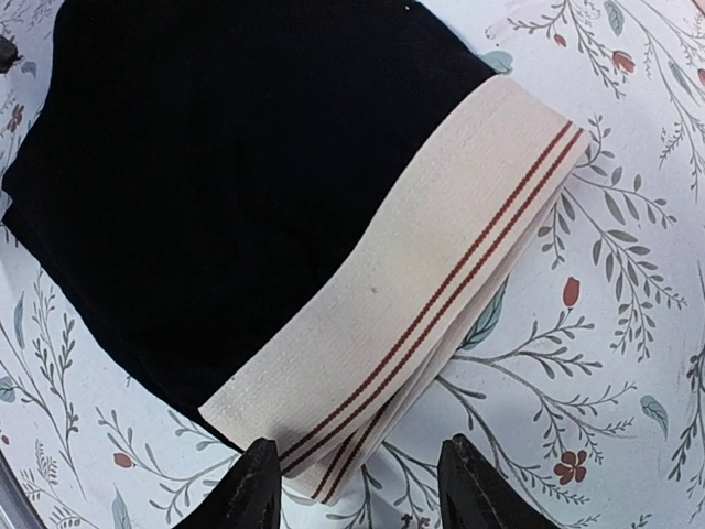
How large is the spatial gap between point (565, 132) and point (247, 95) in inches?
4.10

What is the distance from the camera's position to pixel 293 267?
0.11 metres

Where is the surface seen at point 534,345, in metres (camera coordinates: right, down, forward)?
(0.058, 0.027, 0.109)

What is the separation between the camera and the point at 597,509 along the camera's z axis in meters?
0.10

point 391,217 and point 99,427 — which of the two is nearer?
point 391,217

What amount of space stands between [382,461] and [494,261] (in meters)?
0.07

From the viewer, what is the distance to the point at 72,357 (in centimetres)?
12.9

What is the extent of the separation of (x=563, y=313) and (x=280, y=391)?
9.1 cm

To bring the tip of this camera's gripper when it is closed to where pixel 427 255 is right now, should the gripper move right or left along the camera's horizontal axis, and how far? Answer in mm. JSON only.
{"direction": "right", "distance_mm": 18}

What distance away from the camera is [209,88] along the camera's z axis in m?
0.12

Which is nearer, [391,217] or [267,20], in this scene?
[391,217]

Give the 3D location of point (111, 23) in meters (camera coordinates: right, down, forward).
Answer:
(-0.118, -0.115, 0.130)

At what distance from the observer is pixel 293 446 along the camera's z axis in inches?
3.75

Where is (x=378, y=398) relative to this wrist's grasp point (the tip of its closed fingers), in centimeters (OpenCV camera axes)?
(0.5, -1.6, 0.3)

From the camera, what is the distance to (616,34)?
0.375 feet

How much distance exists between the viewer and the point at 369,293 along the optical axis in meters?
0.10

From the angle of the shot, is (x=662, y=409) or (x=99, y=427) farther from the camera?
(x=99, y=427)

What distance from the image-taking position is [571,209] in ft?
0.36

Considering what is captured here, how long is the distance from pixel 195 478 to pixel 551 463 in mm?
129

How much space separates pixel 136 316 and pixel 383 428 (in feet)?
0.30

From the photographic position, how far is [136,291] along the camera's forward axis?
4.65 inches

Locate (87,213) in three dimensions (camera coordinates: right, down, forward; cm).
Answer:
(-10.8, -2.0, 12.5)

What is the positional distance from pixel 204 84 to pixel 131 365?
11.0 cm

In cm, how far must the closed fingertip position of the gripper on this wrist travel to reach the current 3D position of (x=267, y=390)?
3.1

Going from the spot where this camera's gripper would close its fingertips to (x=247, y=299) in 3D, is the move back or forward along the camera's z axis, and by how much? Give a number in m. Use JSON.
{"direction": "forward", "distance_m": 0.021}
